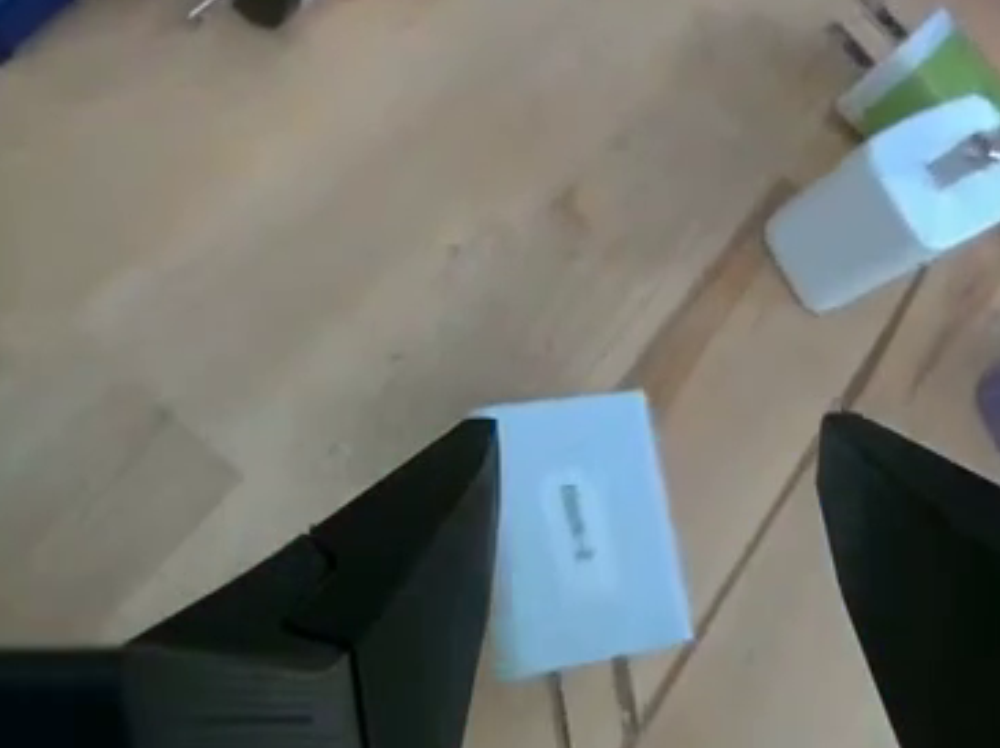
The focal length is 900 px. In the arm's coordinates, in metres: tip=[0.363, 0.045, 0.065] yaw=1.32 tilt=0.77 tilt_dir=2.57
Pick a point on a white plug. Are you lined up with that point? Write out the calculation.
White plug: pixel (579, 565)
Going straight down, the gripper lands at: (560, 527)
Offset right in the image ≈ 0.004 m
Offset up in the image ≈ -0.006 m
Image right, in the arm's axes = (cos(yaw), sin(yaw)) = (cos(1.32), sin(1.32)) = (0.248, 0.969)
Image up, in the arm's axes = (-sin(yaw), cos(yaw)) = (-0.969, 0.248)
Move = offset right * image right + offset up * image up = 0.004 * (0.248, 0.969) + (-0.006) * (-0.969, 0.248) = (0.007, 0.002) m
Target = tip + move = (0.363, 0.045) + (0.007, 0.002) = (0.370, 0.047) m
Length of the move = sqrt(0.007^2 + 0.002^2) = 0.007 m
Lined up (within 0.02 m)? 0.007 < 0.02, so yes
